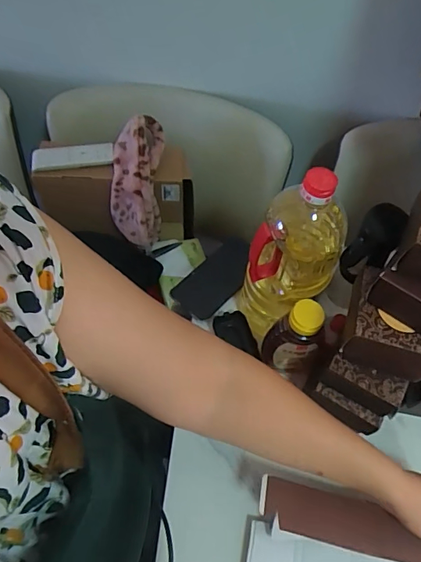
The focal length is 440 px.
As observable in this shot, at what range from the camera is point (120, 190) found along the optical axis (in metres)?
0.737

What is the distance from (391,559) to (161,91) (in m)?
0.772

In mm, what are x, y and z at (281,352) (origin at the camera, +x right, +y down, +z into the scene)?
(93, 94, 572)

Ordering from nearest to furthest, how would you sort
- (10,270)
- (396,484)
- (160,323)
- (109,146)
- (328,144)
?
(10,270), (160,323), (396,484), (109,146), (328,144)

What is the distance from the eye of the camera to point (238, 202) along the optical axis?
891mm

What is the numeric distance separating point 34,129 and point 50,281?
2.233 ft

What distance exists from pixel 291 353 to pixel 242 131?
434mm

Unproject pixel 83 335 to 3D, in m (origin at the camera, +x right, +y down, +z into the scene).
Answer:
(-0.086, 0.037, 0.299)

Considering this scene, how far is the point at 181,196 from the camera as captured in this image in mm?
786

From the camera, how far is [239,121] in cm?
78.7

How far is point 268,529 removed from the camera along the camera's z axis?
20.48 inches

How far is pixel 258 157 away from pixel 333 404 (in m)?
0.479

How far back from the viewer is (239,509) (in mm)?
540

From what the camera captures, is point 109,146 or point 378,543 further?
point 109,146

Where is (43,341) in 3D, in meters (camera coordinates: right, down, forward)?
(-0.104, 0.038, 0.274)

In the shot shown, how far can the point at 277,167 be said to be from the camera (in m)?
0.818

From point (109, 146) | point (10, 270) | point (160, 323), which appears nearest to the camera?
point (10, 270)

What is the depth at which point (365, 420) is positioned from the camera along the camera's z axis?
516 millimetres

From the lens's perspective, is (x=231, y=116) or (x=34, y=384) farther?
(x=231, y=116)

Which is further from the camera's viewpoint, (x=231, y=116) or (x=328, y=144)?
(x=328, y=144)

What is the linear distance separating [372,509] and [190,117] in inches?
26.67

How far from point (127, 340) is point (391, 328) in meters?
0.260

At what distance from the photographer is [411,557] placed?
1.494 feet
